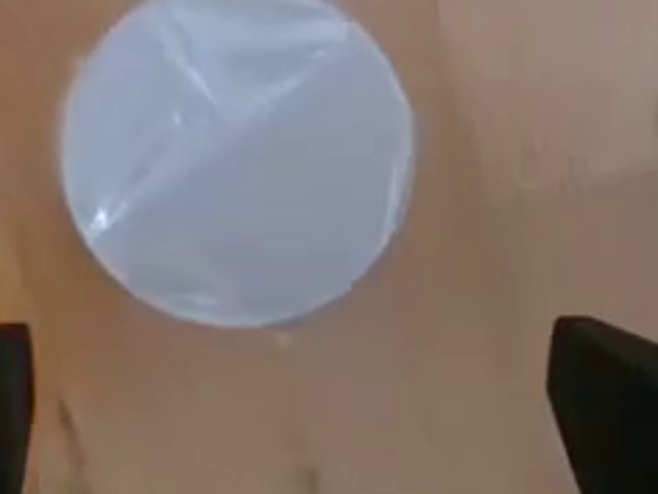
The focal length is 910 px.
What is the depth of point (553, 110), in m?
0.177
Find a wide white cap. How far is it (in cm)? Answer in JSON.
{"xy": [238, 124], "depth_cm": 11.6}
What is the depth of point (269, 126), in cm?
11.6
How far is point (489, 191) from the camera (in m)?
0.180
